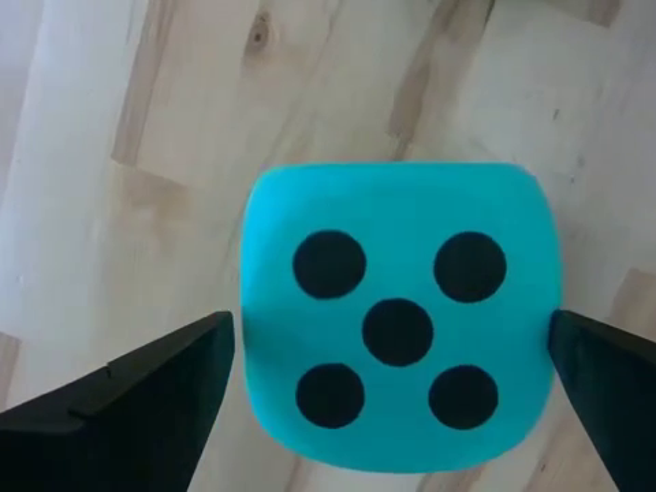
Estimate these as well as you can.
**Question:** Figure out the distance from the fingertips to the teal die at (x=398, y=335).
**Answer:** 0.6 cm.

